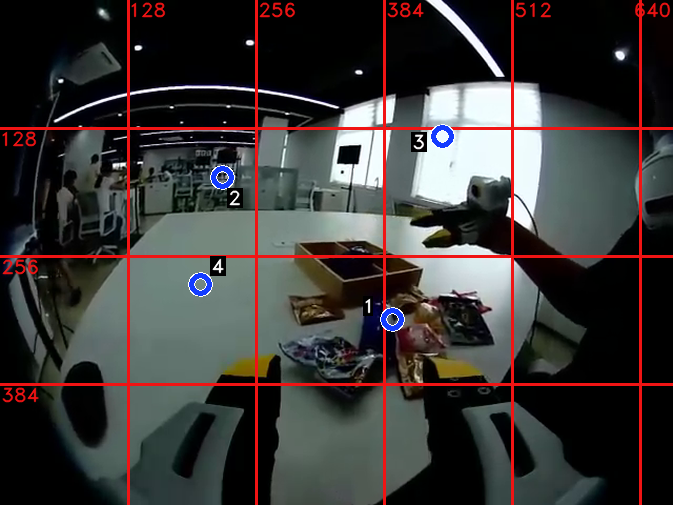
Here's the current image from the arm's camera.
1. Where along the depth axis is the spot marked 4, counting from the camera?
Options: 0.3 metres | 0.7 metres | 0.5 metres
0.3 metres
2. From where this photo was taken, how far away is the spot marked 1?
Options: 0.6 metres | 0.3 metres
0.3 metres
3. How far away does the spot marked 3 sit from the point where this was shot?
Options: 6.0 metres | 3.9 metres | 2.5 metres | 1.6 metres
2.5 metres
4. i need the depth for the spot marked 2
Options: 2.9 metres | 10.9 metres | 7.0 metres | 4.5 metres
4.5 metres
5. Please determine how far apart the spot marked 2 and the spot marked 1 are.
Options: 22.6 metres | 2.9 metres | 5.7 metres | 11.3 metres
5.7 metres
